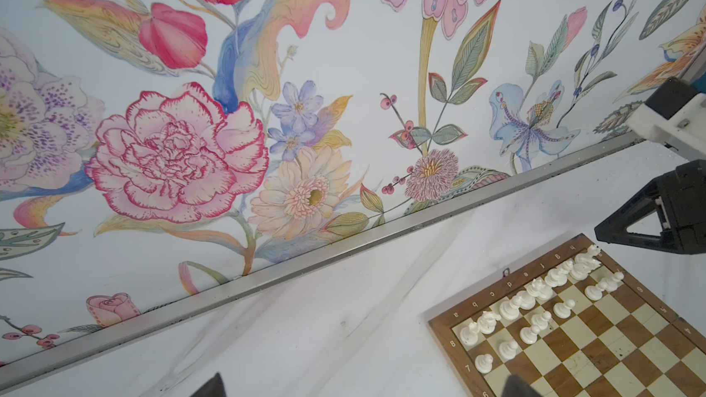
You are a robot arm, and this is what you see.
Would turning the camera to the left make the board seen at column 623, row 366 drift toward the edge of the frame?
Yes.
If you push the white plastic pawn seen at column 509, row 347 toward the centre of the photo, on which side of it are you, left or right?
Right.
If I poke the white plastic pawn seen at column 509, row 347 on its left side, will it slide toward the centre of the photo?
No.
